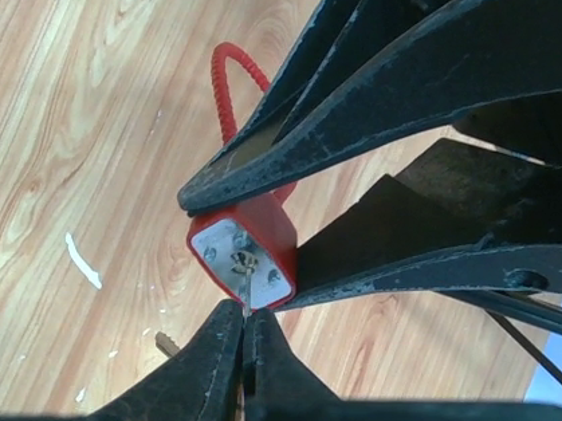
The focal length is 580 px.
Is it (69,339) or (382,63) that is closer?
(382,63)

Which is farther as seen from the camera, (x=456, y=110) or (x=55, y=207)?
(x=55, y=207)

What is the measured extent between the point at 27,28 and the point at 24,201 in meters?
0.07

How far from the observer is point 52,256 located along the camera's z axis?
0.876 feet

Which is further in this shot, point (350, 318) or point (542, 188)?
point (350, 318)

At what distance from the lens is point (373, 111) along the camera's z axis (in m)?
0.12

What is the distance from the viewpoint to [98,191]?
0.28 meters

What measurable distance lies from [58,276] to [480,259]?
0.675 ft

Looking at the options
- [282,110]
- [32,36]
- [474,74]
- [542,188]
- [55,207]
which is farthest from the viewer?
[55,207]

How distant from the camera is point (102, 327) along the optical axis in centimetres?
29.1

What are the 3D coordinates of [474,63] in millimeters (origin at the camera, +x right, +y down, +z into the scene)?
(33, -25, 100)

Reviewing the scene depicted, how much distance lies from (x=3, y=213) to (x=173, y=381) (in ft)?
0.63

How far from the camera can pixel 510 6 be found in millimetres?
88

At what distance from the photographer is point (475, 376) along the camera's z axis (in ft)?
1.91

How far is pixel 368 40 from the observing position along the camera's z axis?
14.3cm

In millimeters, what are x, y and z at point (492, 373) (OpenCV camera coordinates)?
(226, 175, 609)

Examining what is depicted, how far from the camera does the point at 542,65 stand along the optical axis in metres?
0.09

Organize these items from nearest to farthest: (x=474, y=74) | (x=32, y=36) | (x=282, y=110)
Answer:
1. (x=474, y=74)
2. (x=282, y=110)
3. (x=32, y=36)

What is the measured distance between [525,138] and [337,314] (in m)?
0.28

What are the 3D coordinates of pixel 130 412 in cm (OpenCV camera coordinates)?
(-2.0, 2.7, 7.5)

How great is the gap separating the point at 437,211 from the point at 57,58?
18.3cm

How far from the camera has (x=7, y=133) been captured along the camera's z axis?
24.4cm
